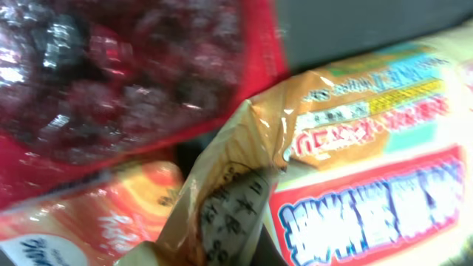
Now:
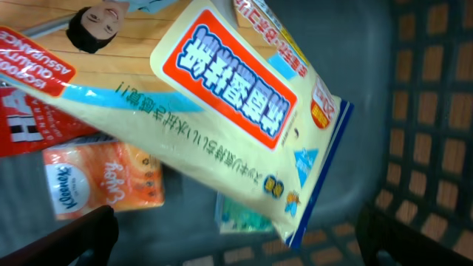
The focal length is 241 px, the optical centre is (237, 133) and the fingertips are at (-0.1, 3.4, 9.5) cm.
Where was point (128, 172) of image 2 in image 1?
[141, 222]
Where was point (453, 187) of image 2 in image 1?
out of view
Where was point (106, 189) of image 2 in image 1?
[110, 250]
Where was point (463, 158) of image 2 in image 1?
out of view
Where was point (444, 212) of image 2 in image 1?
out of view
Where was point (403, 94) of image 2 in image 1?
out of view
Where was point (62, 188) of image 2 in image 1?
[39, 265]
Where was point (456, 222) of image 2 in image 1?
out of view
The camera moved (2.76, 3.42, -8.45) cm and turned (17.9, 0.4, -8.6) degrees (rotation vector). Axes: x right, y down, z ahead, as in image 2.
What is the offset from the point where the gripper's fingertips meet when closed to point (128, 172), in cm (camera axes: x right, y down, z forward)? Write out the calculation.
In image 1: (141, 222)
Lens distortion: small
Corrected for the turn = (141, 222) rotated by (-17.9, -0.4, 8.6) degrees = (101, 302)
Shift in y = 302 - 172 = 130 px
Pixels from centre = 302 - 133 = 169 px
Depth = (focal length · move down - pixels from centre · move ahead) / shift = (241 · 3.42 - 169 · (-8.45)) / 130 = (824.22 - (-1428.05)) / 130 = 2252.27 / 130 = 17.3 cm
Right of the camera = (x - centre x) · depth / focal length = (128 - 237) · 17.3 / 241 = -7.8 cm
Down from the camera = (y - centre y) · depth / focal length = (172 - 133) · 17.3 / 241 = 2.8 cm
From the fingertips = (right, down, depth) - fingertips = (-7.8, 2.8, 17.3) - (-0.1, 3.4, 9.5) = (-7.7, -0.6, 7.8) cm
If I closed now, would that point be between the fingertips? no
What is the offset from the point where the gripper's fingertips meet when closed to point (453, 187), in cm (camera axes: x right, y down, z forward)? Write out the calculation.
In image 1: out of view, so can't triangulate
Estimated depth ≈ 18.1 cm
Right of the camera ≈ 16.5 cm
Down from the camera ≈ 4.1 cm
From the fingertips = (right, down, depth) - fingertips = (16.5, 4.1, 18.1) - (-0.1, 3.4, 9.5) = (16.6, 0.7, 8.6) cm
If I closed now, would that point be between the fingertips? no
